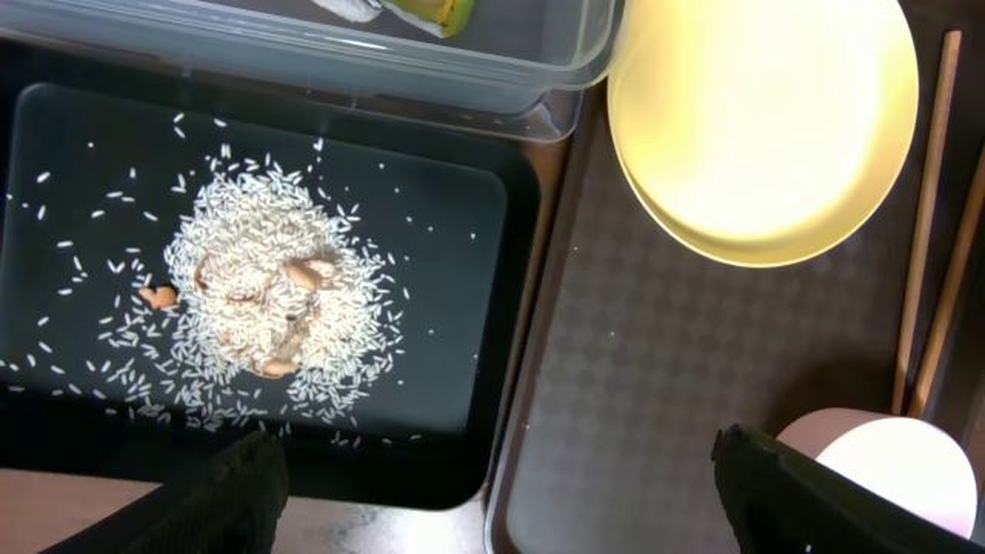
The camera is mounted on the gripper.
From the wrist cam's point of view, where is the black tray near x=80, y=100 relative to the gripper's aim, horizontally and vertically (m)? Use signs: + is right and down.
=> (-0.206, -0.043)
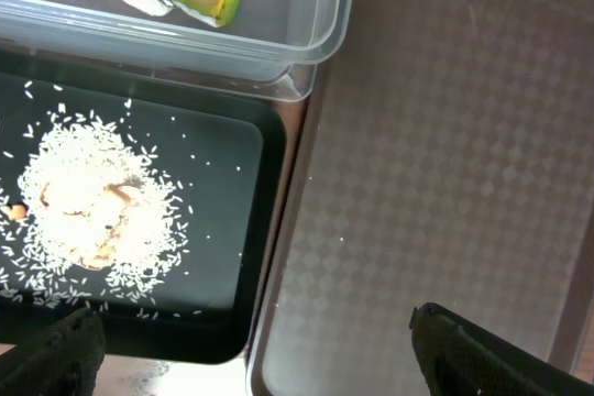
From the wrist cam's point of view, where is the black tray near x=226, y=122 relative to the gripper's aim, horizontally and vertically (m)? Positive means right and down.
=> (-0.022, -0.004)
